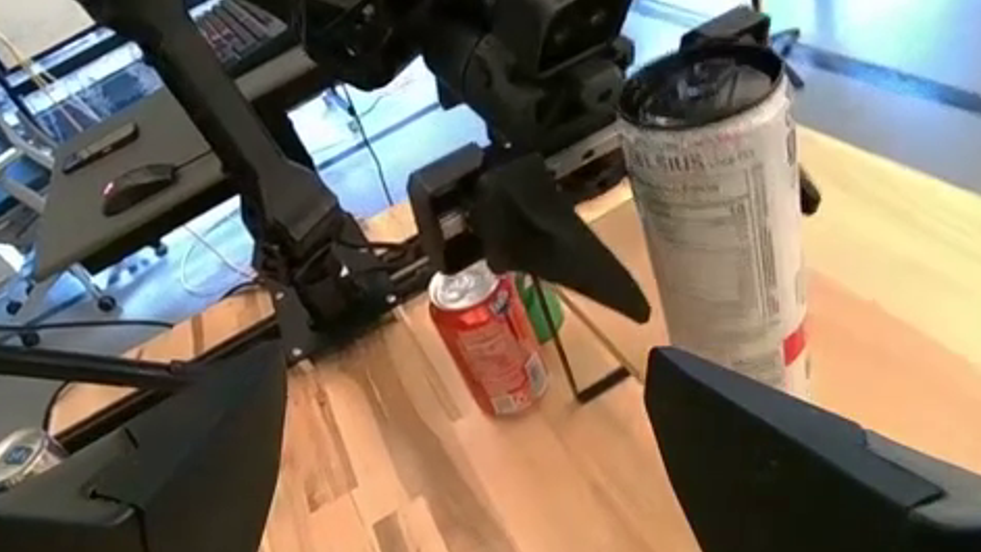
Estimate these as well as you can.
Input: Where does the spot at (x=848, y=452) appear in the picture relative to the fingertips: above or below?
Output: In the picture, the spot at (x=848, y=452) is below the fingertips.
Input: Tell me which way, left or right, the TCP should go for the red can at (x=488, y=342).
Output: That's right.
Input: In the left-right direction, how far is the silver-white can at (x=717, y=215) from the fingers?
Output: Roughly 3.7in right.
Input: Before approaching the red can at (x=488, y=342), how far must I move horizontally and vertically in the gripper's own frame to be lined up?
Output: The gripper should go 1.5in right and 6.9in down.
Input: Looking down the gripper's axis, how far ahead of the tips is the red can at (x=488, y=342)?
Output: Roughly 13.3in ahead of the tips.
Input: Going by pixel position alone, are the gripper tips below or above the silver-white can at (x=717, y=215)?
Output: In the photo, the gripper tips are below the silver-white can at (x=717, y=215).
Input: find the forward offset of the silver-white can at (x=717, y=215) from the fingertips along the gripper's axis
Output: 5.1in from the fingertips.
